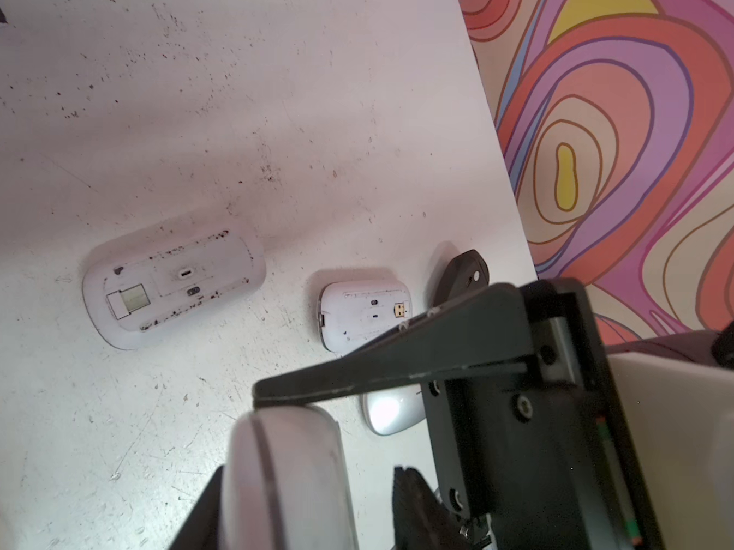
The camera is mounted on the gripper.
Camera distance of the surface at column 236, row 290?
Answer: 9.6 inches
What's the distance from my viewpoint to the surface at column 193, row 330?
Answer: 9.6 inches
Tell me the distance from the camera to the surface at column 280, row 53.
Answer: 12.4 inches
Depth estimate for the surface at column 59, row 463, please.
Answer: 7.4 inches
